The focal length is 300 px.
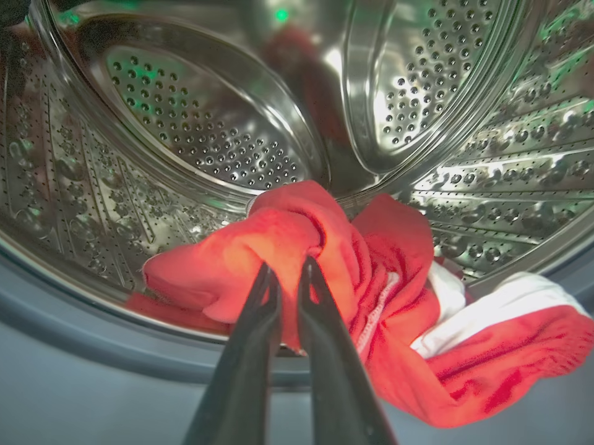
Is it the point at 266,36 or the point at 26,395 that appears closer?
the point at 26,395

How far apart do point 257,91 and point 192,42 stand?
0.09m

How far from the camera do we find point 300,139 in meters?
0.39

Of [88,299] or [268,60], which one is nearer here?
[88,299]

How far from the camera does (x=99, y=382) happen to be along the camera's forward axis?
150mm

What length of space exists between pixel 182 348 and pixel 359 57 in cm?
31.7

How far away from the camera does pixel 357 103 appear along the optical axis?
0.35m

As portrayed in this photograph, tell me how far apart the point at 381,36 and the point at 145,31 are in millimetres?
247

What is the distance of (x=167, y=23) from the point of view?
0.30 m

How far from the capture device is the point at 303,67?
13.06 inches

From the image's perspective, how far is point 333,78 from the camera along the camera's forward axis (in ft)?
1.10

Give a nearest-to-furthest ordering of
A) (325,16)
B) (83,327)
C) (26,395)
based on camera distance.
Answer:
(26,395)
(83,327)
(325,16)

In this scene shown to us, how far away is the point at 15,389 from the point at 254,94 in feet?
1.10

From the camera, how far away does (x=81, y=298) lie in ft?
0.55

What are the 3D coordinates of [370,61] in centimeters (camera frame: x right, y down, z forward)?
(7.9, -17.3, 32.1)

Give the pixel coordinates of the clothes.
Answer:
(407, 321)

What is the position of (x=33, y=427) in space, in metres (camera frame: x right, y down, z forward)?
(-0.108, 0.084, 0.117)

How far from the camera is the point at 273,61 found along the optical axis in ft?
1.08
